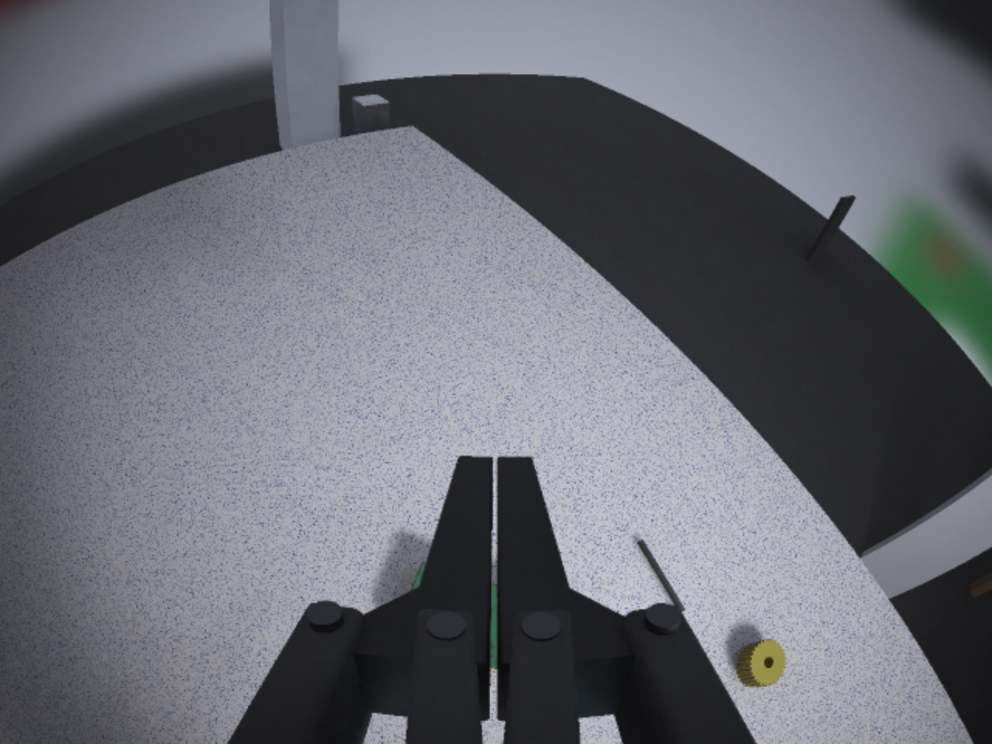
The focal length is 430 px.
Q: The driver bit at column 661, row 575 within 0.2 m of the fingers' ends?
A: No
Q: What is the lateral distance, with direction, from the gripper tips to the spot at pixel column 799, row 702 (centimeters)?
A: 28 cm right
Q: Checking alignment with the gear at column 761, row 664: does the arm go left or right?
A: Right
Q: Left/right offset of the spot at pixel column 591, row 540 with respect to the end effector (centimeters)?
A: 8 cm right
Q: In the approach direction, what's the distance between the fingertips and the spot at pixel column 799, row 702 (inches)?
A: 3 in
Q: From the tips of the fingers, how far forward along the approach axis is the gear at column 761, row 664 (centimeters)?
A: 11 cm
